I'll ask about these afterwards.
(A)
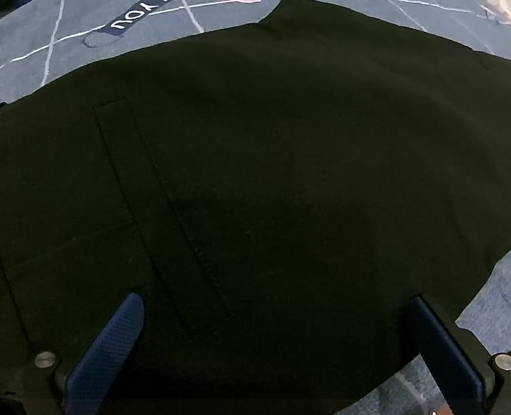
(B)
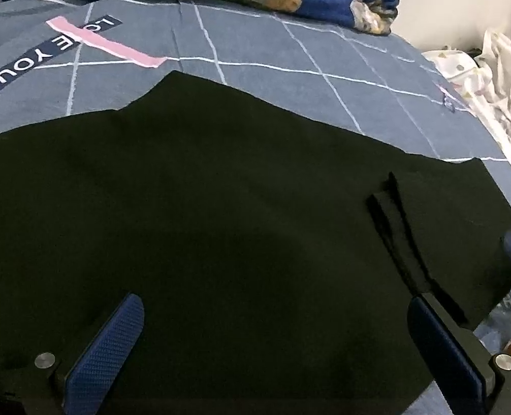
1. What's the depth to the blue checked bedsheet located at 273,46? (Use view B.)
31.6 cm
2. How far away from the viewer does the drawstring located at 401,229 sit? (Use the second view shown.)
21.3 cm
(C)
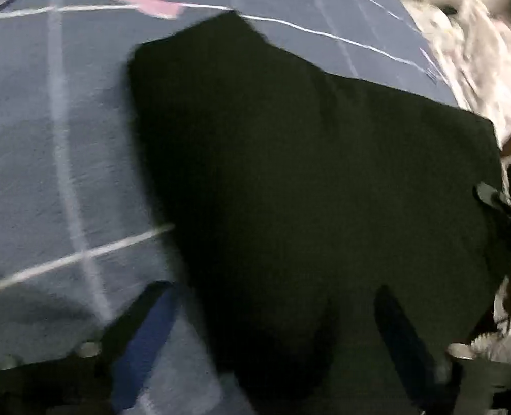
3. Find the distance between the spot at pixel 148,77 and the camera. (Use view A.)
15.4 cm
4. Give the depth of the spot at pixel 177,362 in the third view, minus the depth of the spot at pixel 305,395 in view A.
2.0 cm
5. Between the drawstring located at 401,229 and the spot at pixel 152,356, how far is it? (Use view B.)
18.6 cm
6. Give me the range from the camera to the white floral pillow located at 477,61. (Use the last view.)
81.0 cm
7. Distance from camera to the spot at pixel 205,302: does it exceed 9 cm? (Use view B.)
yes
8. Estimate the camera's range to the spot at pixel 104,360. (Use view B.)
8.1 cm
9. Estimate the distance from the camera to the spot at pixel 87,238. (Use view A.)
11.1 cm
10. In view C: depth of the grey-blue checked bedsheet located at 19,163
9.6 cm
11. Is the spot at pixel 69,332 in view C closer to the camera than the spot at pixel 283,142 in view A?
yes
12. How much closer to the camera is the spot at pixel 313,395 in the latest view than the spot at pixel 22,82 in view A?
5.0 cm
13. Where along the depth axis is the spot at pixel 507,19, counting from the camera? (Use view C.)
97.0 cm
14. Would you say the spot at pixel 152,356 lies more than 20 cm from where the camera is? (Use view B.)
no
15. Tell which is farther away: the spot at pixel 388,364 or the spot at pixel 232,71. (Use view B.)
the spot at pixel 232,71
